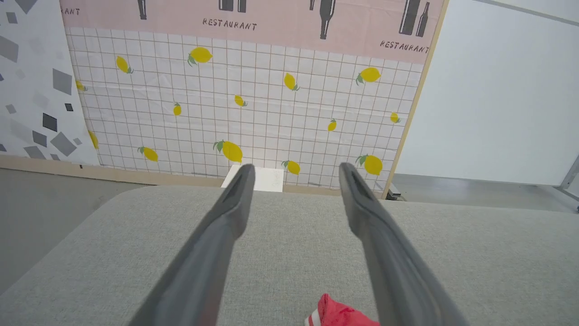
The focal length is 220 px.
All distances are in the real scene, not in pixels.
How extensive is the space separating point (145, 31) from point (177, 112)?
0.284 metres

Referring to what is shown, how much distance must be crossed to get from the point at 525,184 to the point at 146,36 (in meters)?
1.982

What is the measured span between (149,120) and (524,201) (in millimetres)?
1966

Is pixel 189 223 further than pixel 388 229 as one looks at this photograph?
Yes

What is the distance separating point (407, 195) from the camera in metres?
1.154

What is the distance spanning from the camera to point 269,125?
86.4cm

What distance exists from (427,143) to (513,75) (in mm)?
468

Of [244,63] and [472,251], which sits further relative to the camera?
[244,63]

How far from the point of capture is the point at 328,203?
41.3 cm

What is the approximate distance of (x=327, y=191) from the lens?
983mm

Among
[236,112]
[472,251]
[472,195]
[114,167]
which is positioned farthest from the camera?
[472,195]

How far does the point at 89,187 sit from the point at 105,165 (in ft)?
0.395

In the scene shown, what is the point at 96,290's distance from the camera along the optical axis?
22.8cm

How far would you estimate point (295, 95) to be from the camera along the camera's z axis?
815 mm

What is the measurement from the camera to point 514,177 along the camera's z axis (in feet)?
3.863

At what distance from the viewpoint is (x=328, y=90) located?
0.807 meters

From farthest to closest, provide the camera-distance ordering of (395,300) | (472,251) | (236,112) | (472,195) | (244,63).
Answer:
(472,195), (236,112), (244,63), (472,251), (395,300)

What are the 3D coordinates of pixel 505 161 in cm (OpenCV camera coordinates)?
(116.2, 3.8, 113.6)

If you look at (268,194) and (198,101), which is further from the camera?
(198,101)

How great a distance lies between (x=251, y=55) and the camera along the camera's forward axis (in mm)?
754

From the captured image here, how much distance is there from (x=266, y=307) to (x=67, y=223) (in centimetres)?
95.5

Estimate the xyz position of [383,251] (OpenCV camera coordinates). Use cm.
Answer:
(2.9, 2.9, 6.6)

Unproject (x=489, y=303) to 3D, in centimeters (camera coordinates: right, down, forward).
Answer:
(23.3, 17.3, 24.1)
